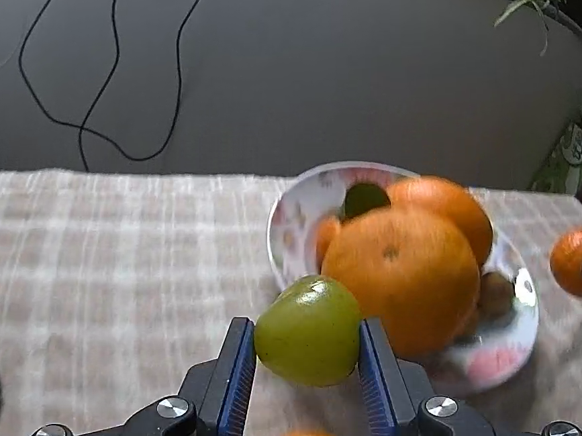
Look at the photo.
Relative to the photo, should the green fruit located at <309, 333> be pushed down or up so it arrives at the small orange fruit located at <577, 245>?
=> up
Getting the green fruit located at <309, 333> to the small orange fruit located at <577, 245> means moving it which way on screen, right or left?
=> right
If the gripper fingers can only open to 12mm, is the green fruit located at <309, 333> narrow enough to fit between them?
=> No.
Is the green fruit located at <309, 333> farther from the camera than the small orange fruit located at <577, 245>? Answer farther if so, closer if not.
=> closer
